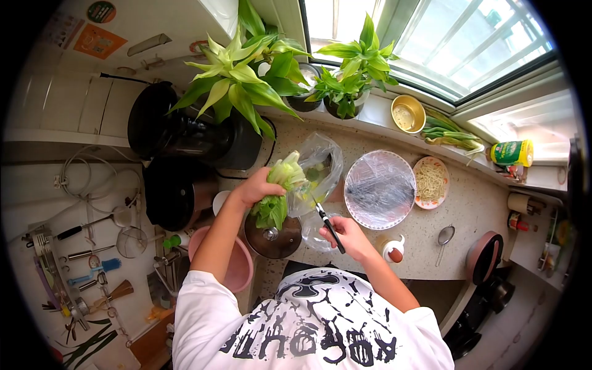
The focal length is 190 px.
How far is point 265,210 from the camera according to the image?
39.5cm

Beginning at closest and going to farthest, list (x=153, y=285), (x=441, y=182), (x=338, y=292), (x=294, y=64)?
(x=294, y=64) → (x=338, y=292) → (x=441, y=182) → (x=153, y=285)

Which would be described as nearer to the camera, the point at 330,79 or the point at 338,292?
the point at 330,79

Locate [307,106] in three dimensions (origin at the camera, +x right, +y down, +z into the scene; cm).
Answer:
(5.0, -21.5, 52.4)

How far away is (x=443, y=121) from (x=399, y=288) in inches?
20.16

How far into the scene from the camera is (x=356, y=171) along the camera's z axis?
58.4 centimetres

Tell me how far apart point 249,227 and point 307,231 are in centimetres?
21.6

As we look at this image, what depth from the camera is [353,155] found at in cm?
67.5

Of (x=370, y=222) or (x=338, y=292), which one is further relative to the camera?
(x=370, y=222)

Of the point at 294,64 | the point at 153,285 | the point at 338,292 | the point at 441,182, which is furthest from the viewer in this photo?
the point at 153,285

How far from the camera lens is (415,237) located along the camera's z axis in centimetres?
63.5

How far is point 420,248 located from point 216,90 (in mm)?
870

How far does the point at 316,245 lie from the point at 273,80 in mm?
532

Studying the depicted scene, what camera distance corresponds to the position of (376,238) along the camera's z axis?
2.189 ft

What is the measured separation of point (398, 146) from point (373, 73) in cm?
41.6

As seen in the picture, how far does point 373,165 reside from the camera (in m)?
0.572

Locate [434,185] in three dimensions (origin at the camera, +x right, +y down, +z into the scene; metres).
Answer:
(0.541, 0.018, 0.567)

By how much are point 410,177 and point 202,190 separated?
72.1 cm

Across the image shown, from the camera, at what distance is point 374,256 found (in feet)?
1.186

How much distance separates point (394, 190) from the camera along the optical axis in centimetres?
57.4

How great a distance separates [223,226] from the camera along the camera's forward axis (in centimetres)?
39.6

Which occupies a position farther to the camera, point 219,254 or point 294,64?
point 219,254

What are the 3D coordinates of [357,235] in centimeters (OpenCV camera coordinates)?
(14.6, 11.9, 38.5)
